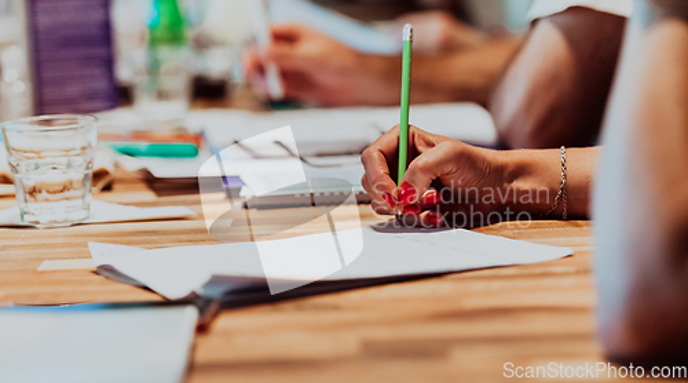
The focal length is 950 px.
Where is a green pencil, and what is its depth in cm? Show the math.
Location: (405, 99)
Opposite edges: (399, 183), (409, 24)
Size in the image = sqrt((409 - 399)**2 + (183 - 24)**2) = 159 px
Physical size ~ 10.7 cm
Depth = focal length * physical size / size in the image = 950 * 10.7 / 159 = 63.9 cm
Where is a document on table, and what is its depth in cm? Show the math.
Location: (366, 267)
Opposite edges: (98, 267), (568, 251)
Size in the image = sqrt((568 - 98)**2 + (267 - 251)**2) = 470 px
Physical size ~ 28.7 cm
Depth = focal length * physical size / size in the image = 950 * 28.7 / 470 = 58.0 cm
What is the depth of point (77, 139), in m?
0.70
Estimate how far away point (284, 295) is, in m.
0.54
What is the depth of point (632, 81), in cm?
50.5
